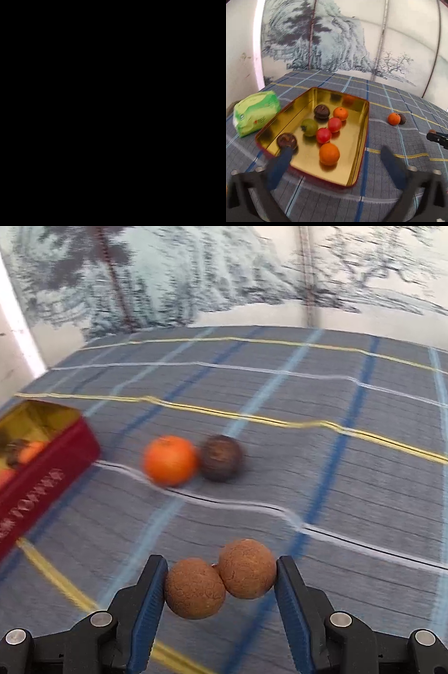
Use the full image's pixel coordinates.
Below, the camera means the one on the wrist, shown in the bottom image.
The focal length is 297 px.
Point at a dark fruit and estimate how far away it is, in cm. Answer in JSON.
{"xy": [222, 457], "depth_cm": 22.2}
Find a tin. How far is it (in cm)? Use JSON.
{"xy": [16, 496], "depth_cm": 21.6}
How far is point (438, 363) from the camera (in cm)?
33.3
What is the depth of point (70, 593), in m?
0.181
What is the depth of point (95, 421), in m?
0.340
